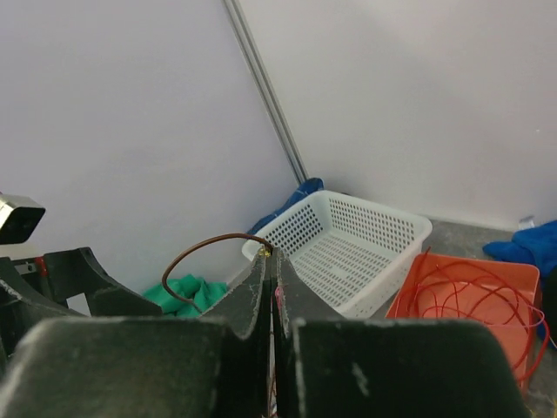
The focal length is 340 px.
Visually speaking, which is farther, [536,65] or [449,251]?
[449,251]

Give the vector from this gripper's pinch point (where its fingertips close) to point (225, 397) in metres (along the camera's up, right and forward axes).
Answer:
(-0.001, -0.004, -0.110)

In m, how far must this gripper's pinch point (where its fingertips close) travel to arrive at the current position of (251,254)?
0.629

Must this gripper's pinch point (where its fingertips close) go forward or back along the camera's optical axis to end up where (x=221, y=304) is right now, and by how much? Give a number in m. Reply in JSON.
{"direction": "back", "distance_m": 0.060}

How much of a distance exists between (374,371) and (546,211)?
75.2 cm

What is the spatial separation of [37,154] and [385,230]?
0.709 m

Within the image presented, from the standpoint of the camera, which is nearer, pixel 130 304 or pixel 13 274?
pixel 13 274

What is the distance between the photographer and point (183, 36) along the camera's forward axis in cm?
79.0

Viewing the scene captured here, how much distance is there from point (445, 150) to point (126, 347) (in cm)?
75.1

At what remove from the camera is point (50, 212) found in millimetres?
682

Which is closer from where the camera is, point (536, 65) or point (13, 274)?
point (13, 274)

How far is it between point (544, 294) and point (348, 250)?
0.371 meters

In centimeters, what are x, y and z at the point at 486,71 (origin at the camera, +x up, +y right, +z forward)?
(22.4, 34.2, 54.8)

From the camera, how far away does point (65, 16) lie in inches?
25.58

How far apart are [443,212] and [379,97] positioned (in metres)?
0.295

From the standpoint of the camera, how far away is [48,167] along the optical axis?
0.668m

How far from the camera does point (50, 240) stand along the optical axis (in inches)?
27.12

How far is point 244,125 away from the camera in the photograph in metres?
0.926

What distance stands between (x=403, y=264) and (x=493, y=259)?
185mm

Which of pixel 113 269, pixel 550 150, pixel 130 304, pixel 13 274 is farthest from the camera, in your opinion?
pixel 113 269

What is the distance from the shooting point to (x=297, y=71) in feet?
2.733

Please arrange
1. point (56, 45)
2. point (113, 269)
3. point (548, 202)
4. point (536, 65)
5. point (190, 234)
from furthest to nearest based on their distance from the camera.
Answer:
point (190, 234), point (113, 269), point (56, 45), point (548, 202), point (536, 65)

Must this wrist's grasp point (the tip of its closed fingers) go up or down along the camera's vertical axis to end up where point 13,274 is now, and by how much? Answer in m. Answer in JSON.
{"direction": "down", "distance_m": 0.032}

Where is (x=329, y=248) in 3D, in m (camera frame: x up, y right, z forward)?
(-0.093, 0.126, 0.820)

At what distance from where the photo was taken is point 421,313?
22.43 inches

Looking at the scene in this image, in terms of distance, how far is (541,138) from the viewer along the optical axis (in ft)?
1.799

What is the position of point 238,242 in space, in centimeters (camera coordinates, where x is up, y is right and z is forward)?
(-9.3, -11.1, 96.9)
